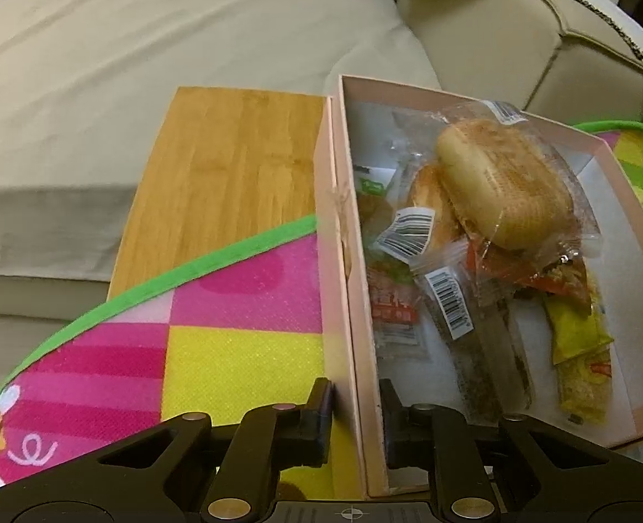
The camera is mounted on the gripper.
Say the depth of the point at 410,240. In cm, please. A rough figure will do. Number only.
15
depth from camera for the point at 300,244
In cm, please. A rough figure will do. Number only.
19
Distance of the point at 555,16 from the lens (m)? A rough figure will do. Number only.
0.21
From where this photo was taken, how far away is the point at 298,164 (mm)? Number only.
219
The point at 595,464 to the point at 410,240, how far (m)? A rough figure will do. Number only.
0.11
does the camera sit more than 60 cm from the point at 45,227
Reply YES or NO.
NO
